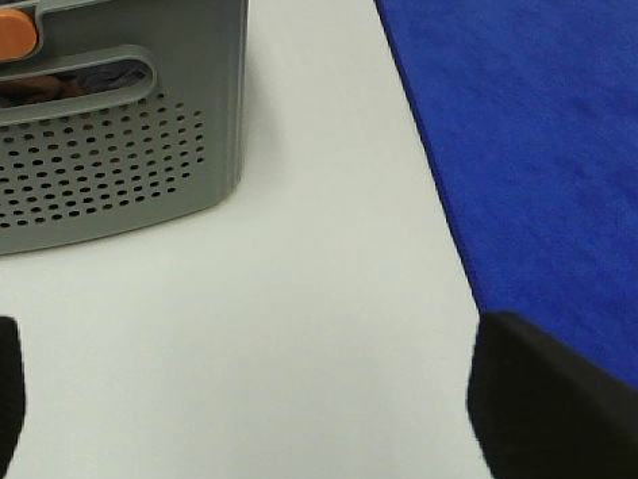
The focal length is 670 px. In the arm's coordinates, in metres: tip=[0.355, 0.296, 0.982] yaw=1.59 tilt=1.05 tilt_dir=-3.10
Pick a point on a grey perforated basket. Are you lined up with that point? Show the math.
Grey perforated basket: at (60, 122)
Spot straight below the gripper: below the picture
Offset right in the picture ≈ -0.101 m
Offset up in the picture ≈ 0.200 m
Picture right, in the arm's axes = (cos(yaw), sin(yaw)) = (cos(1.59), sin(1.59)) = (-0.019, 1.000)
Picture up, in the arm's axes = (-sin(yaw), cos(yaw)) = (-1.000, -0.019)
Move = offset right × picture right + offset up × picture up = -0.101 × (-0.019, 1.000) + 0.200 × (-1.000, -0.019) = (-0.198, -0.105) m
Goal = tip + move = (0.355, 0.296) + (-0.198, -0.105) = (0.157, 0.191) m
Distance to move = √((-0.198)² + (-0.105)²) = 0.224 m
Lined up (within 0.02 m)? 0.224 ≥ 0.02, so no
